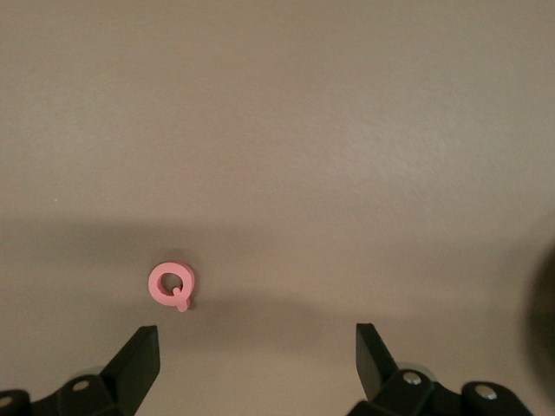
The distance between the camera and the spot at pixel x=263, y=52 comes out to 24 cm.
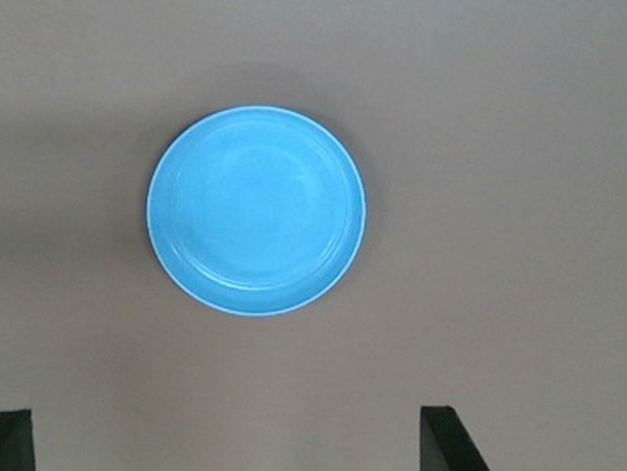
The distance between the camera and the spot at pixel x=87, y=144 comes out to 58 cm.
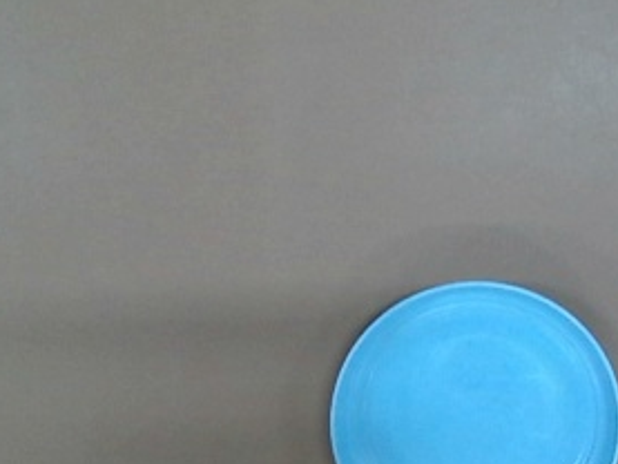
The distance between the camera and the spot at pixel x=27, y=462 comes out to 65 cm.
